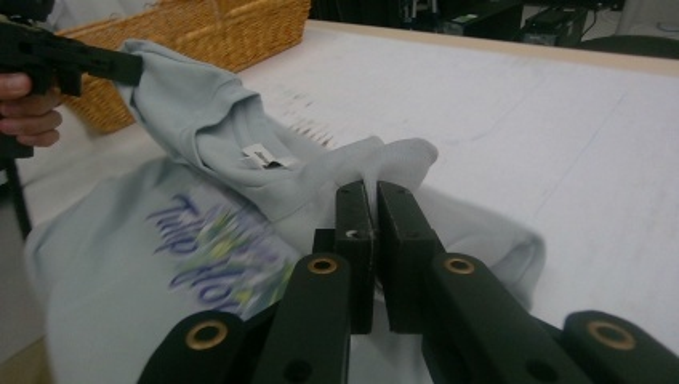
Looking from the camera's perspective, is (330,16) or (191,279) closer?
(191,279)

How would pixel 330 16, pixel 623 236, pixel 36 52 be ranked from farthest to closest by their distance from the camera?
1. pixel 330 16
2. pixel 36 52
3. pixel 623 236

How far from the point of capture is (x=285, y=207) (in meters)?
0.24

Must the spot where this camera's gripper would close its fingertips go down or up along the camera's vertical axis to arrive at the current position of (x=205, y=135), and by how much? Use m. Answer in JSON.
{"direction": "up", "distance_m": 0.055}

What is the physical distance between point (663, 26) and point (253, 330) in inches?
76.40

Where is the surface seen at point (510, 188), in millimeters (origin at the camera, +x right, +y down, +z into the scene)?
(125, -3, 252)

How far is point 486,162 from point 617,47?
0.91 meters

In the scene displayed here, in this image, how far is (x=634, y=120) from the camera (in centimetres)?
28.6

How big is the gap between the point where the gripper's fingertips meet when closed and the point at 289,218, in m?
0.13

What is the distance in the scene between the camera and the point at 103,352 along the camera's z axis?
0.667ft

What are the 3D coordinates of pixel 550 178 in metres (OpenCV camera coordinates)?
(0.155, -0.010, 0.252)

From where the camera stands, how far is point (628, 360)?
5.0 cm

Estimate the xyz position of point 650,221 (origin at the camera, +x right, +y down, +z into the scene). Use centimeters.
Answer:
(19.1, 1.8, 21.0)

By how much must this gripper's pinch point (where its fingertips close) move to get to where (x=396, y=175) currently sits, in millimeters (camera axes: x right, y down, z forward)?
(14, -15, 28)

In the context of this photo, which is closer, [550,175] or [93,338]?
[93,338]

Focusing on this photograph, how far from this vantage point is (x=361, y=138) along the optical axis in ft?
1.10

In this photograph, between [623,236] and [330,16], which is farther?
[330,16]

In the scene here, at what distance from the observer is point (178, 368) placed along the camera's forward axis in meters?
0.05

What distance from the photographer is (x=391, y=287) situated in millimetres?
81

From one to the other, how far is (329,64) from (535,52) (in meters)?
0.27

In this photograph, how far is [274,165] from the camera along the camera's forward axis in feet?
0.93

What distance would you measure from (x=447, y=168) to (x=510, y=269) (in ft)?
0.36

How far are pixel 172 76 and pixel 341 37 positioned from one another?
15.09 inches

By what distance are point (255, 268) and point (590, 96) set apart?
33.7 cm

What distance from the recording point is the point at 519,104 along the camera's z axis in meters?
0.33

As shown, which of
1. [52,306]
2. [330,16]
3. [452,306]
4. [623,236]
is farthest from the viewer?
[330,16]

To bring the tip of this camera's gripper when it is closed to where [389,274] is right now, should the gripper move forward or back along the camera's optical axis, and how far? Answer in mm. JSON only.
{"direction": "back", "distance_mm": 30}
